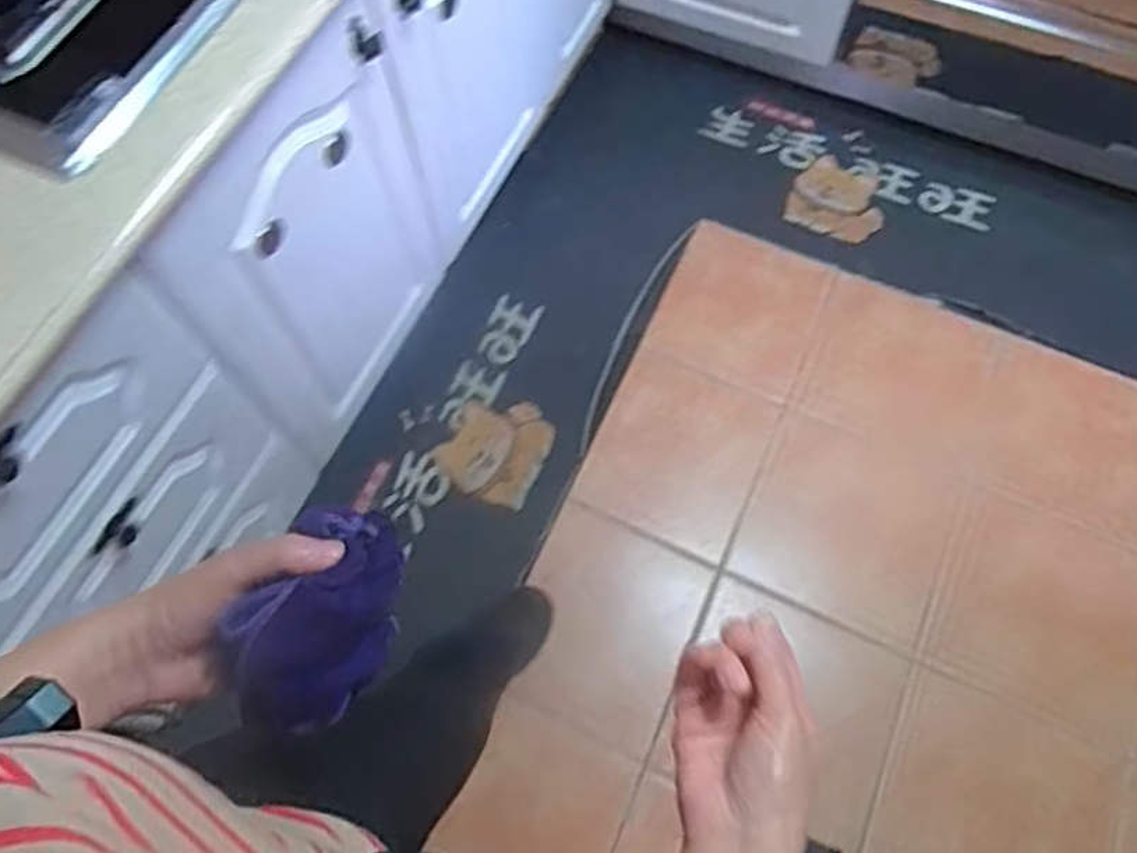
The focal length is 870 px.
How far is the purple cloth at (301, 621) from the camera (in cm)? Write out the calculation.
Edges: (391, 527), (242, 721)
True size ≈ 12.4 cm
Size in the image = √((391 − 242)² + (721 − 527)²) = 245 px
Distance from the camera = focal length × true size ÷ size in the image = 870 × 12.4 ÷ 245 = 44.0 cm
